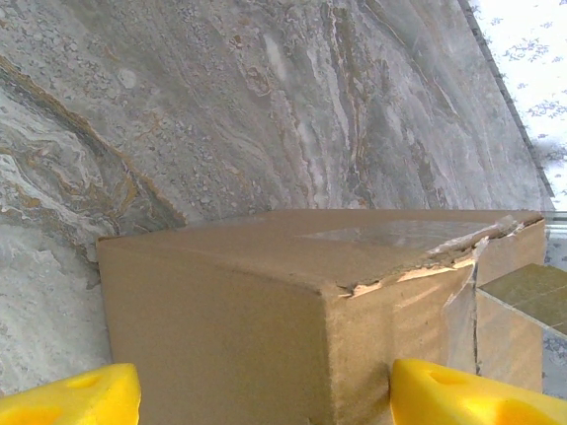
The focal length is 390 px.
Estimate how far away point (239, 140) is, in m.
0.263
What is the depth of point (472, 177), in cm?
49.2
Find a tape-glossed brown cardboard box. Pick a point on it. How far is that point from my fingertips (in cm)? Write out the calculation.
Where the fingertips would meet: pixel (261, 382), depth ≈ 9.3 cm
Tape-glossed brown cardboard box: pixel (263, 325), depth ≈ 10.0 cm
Ahead = object depth - fingertip depth = 10.0 - 9.3 = 0.7 cm
Right of the fingertips ≈ 0.1 cm
Down from the fingertips ≈ -1.2 cm
Distance = sqrt(ahead^2 + right^2 + down^2) = sqrt(0.7^2 + 0.1^2 + (-1.2)^2) = 1.4 cm
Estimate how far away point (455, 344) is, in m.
0.115
